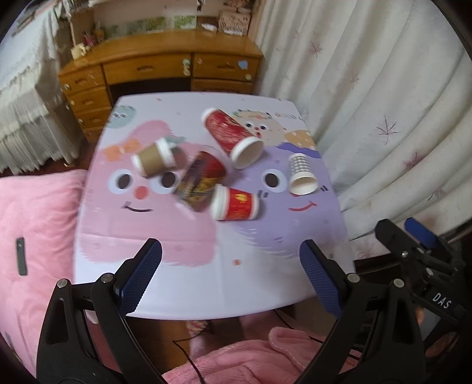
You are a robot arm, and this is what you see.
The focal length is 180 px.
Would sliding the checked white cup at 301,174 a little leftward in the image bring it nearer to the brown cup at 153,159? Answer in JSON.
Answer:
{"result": "yes"}
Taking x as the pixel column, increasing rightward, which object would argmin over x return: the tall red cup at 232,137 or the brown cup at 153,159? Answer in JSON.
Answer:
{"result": "the brown cup"}
